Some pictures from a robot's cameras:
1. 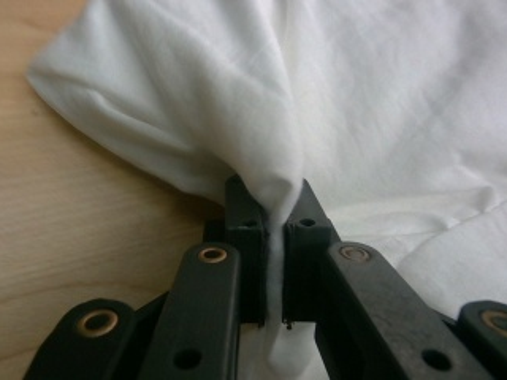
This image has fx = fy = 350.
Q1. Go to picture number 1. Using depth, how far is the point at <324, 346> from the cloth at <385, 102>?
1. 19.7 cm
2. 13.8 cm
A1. 2

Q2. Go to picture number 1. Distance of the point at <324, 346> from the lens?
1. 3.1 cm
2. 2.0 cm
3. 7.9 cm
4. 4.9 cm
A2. 3

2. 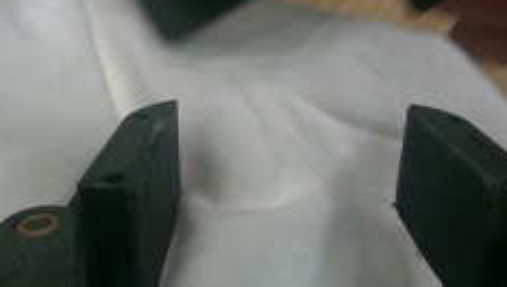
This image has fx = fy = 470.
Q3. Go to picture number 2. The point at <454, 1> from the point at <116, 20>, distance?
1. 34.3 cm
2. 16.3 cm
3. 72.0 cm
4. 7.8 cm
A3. 2

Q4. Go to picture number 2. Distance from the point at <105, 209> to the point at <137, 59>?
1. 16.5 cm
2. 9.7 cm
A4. 1

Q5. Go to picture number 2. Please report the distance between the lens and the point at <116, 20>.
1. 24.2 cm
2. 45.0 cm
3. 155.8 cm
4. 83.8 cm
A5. 1

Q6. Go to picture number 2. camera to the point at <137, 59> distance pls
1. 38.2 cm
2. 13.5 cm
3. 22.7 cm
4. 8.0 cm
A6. 3

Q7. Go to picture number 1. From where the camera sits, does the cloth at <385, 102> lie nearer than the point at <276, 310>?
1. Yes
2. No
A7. 2

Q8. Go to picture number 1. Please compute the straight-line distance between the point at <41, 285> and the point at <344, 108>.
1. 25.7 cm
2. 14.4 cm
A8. 2

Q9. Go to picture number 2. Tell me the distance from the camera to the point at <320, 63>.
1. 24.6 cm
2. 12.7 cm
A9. 1

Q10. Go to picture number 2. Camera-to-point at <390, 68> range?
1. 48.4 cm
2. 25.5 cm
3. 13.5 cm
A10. 2

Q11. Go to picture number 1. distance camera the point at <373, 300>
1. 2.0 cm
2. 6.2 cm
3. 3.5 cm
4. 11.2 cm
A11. 2

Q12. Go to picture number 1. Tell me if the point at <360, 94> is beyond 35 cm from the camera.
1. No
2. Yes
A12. 1

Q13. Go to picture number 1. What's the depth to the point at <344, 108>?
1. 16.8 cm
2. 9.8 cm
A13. 1

